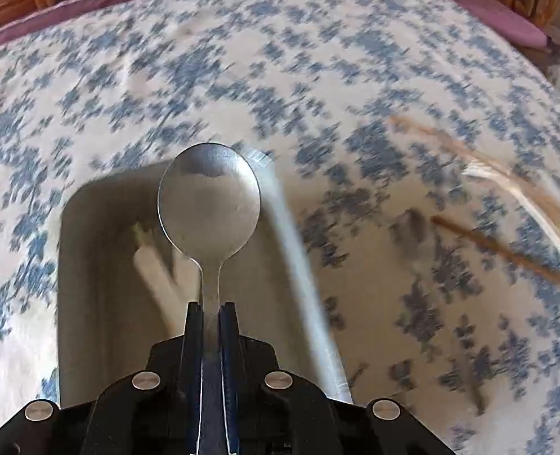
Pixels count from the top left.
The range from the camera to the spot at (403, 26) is 42.9cm.
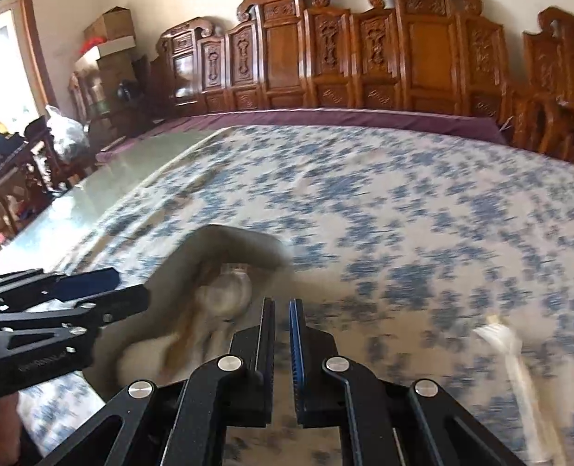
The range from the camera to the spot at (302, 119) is 113.6cm.
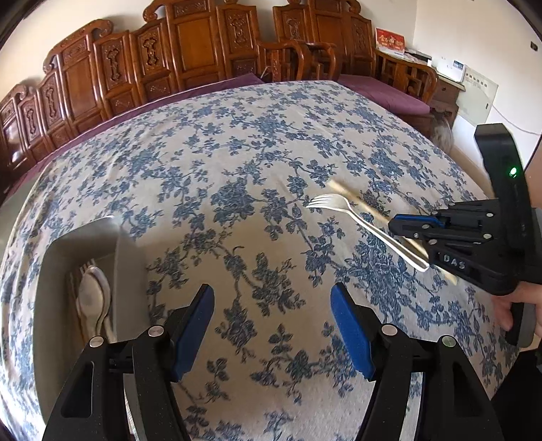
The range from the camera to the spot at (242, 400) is 12.0cm.
